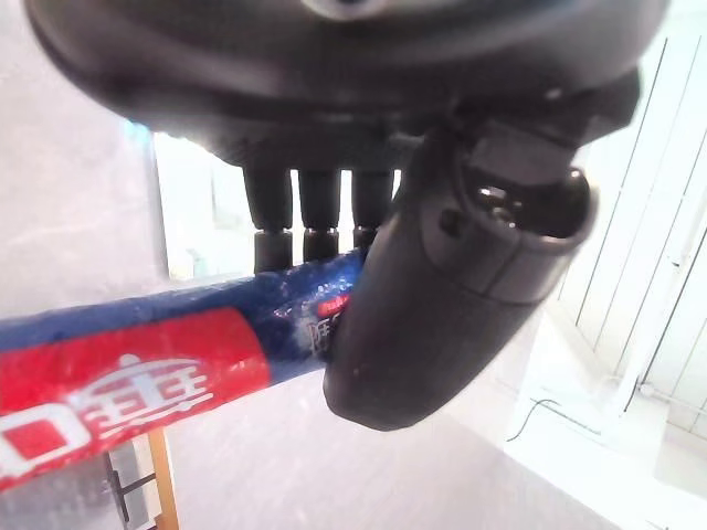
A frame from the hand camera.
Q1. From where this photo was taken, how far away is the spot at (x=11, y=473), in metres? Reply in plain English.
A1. About 0.060m.

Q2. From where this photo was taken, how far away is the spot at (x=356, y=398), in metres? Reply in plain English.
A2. About 0.085m.

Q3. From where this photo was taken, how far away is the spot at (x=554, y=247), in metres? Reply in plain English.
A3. About 0.051m.

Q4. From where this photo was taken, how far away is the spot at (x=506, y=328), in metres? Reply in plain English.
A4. About 0.062m.

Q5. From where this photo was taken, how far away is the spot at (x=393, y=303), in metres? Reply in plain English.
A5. About 0.069m.

